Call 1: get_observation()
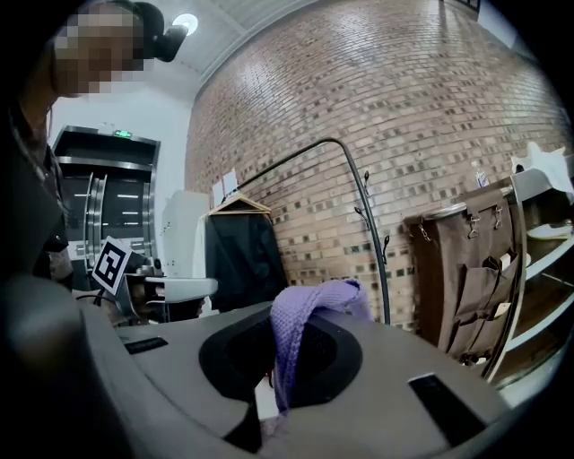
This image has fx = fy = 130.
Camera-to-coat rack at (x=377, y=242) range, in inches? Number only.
19.6

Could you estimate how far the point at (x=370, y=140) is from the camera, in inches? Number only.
26.5

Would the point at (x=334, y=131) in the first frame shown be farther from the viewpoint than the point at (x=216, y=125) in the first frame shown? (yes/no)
no

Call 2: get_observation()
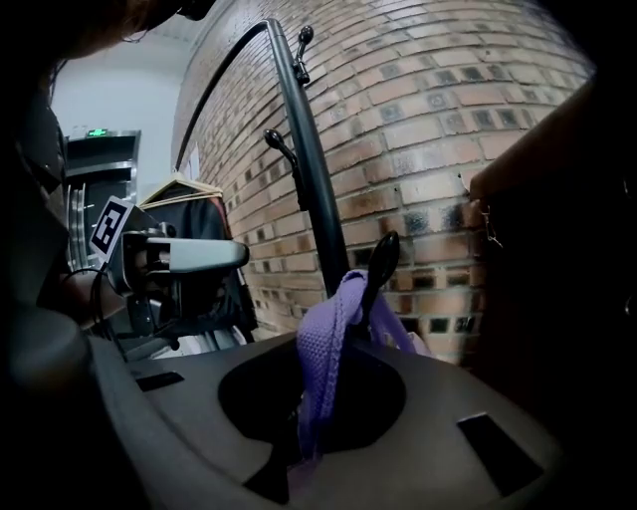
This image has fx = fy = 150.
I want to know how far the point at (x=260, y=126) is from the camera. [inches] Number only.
17.2

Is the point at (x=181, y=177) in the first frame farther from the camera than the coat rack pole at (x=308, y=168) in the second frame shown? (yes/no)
yes

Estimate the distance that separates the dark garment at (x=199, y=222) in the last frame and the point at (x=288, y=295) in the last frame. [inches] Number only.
21.5

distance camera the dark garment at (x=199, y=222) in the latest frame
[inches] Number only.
23.3

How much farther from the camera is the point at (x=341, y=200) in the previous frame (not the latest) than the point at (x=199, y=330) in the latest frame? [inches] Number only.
9.2

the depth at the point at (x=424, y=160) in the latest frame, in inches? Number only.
9.2

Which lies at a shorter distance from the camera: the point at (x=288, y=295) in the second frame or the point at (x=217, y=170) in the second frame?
point at (x=288, y=295) in the second frame

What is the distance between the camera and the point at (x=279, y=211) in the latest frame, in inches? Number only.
18.5

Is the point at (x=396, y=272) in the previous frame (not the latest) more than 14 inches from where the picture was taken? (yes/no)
yes

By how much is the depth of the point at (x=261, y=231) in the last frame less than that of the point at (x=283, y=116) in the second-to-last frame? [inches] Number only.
17.6

